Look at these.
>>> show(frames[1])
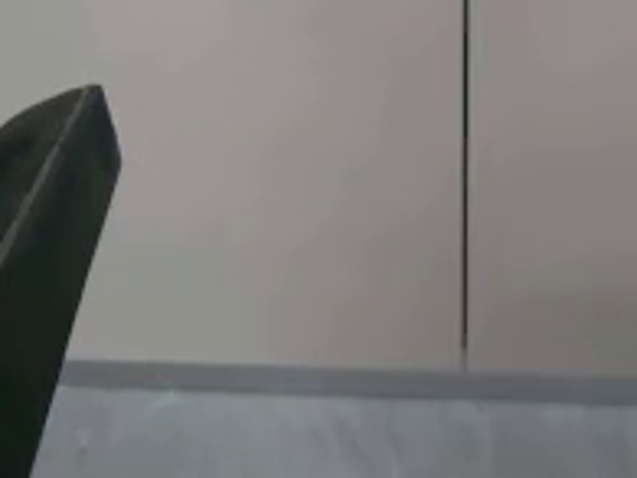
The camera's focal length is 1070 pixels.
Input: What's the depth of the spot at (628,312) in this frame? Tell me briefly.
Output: Looks like 65.1 centimeters.
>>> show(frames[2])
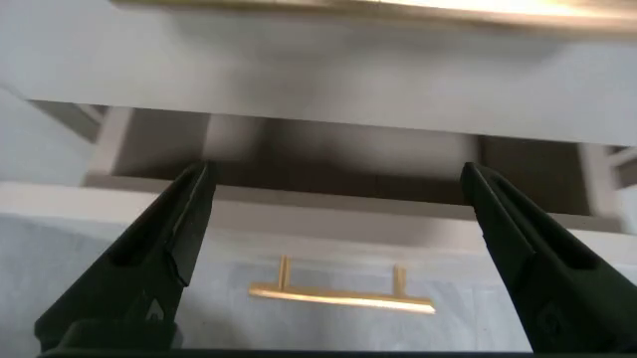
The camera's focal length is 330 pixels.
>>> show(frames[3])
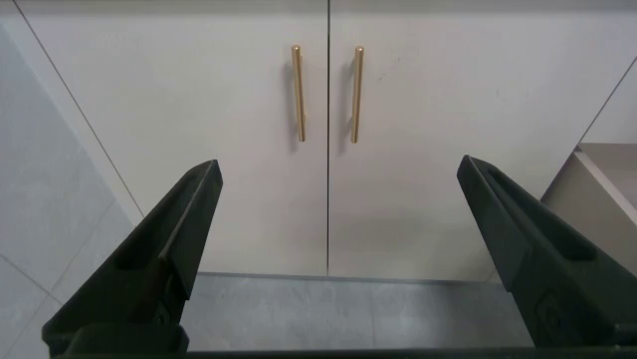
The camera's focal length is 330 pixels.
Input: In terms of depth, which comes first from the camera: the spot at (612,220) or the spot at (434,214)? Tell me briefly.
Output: Should be the spot at (612,220).
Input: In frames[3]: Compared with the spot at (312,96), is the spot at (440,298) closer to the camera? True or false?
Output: False
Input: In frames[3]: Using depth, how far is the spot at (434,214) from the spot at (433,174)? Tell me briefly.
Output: Close to 10.8 centimeters.
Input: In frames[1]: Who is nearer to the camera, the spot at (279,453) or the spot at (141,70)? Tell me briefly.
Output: The spot at (141,70) is closest.
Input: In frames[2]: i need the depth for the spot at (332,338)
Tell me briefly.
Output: 61.1 centimeters or so.
